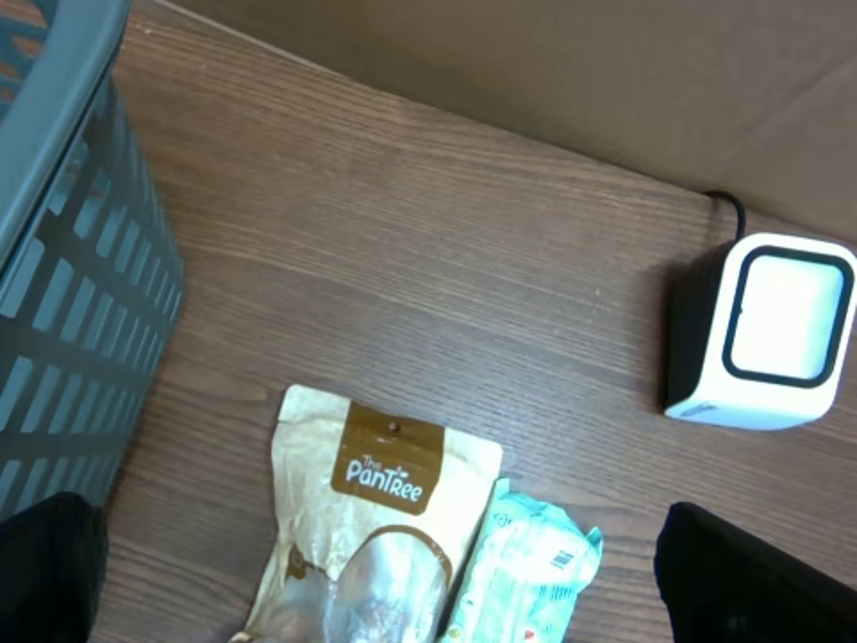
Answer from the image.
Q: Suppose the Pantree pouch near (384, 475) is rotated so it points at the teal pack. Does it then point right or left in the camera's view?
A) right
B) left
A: A) right
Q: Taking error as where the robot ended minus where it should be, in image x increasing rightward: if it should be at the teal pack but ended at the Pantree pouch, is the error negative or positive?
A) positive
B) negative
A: B) negative
